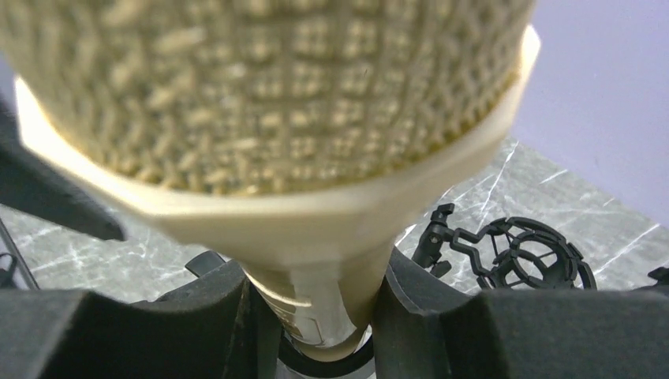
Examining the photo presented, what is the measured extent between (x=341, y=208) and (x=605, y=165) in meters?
0.652

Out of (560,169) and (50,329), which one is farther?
(560,169)

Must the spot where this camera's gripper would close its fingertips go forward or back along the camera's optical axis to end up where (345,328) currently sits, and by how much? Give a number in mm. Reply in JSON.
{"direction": "back", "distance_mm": 52}

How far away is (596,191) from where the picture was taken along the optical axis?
0.563 metres

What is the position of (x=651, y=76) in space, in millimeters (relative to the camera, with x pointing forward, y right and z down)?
(439, 403, -145)

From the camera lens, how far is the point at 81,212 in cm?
15.1

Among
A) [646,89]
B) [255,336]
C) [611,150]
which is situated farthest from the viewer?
[611,150]

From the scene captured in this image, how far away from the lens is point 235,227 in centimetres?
4.7

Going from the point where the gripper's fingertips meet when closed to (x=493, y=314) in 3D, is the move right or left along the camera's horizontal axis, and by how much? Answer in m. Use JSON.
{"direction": "right", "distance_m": 0.020}

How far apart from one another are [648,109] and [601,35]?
0.120 m

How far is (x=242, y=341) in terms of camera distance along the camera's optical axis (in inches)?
2.97

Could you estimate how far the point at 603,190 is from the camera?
1.849ft

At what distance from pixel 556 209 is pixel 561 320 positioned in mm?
603

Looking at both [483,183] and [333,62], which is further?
[483,183]

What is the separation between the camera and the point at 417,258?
32.7 cm

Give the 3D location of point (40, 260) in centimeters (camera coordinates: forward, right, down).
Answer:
(46.8, -41.5, 10.1)

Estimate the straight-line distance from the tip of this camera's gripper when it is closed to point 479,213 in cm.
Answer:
44.4

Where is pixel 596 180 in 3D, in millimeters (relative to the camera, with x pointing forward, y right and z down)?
(564, 425, -12)

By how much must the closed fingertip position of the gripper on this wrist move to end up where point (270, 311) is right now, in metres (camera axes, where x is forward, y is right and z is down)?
(-0.046, -0.015, 0.019)

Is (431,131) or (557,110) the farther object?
(557,110)

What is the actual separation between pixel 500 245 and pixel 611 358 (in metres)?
0.303

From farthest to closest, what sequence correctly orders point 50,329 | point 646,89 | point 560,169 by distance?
point 560,169
point 646,89
point 50,329

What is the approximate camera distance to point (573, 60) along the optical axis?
19.30 inches

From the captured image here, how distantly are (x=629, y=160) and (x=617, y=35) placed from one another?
0.190m

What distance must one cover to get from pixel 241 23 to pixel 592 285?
13.40 inches

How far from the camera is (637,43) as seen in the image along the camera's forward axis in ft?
1.414

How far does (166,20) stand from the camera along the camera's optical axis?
3.4cm
